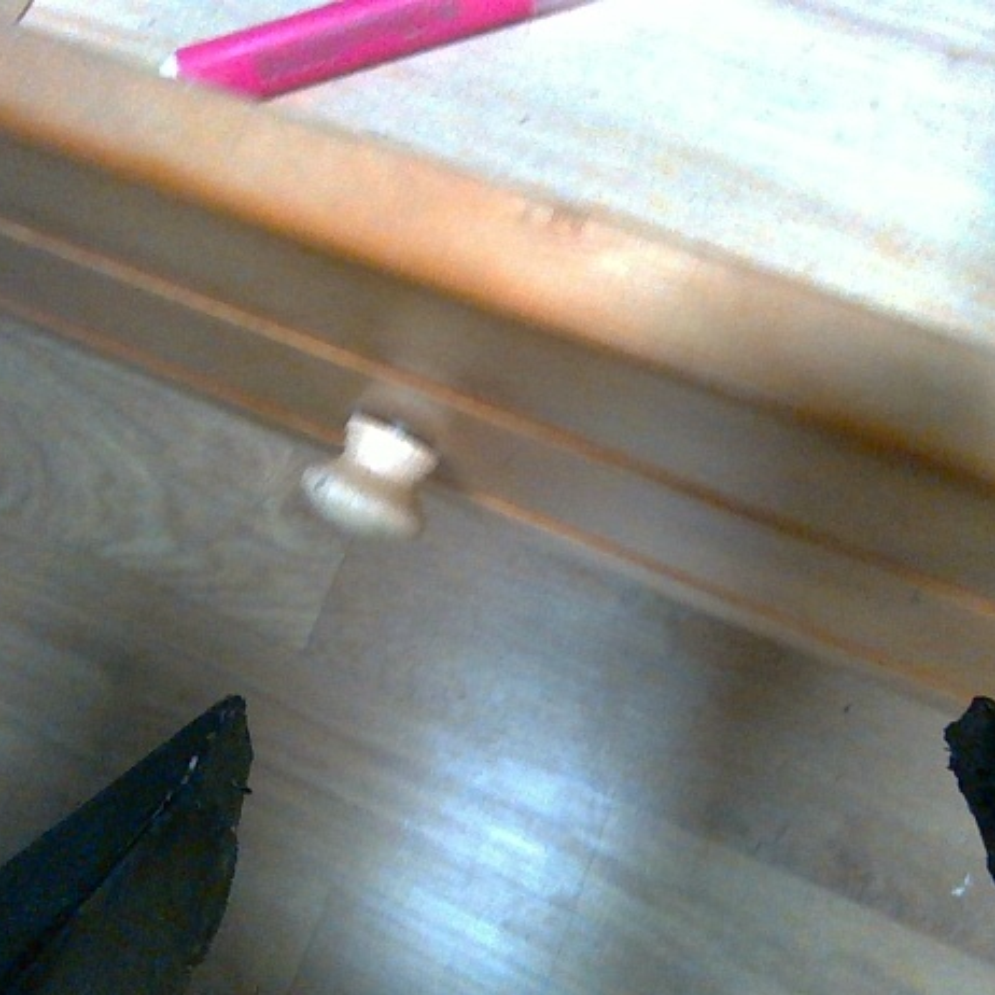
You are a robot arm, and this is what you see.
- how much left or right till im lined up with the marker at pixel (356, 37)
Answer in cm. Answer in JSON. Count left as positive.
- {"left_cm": 5.0}
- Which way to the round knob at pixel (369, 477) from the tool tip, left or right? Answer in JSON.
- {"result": "left"}
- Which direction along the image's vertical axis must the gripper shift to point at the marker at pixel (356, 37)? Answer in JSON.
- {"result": "up"}
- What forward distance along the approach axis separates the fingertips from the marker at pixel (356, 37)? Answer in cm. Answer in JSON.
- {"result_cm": 17.4}
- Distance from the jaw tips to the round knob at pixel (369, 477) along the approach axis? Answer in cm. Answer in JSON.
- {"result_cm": 6.6}
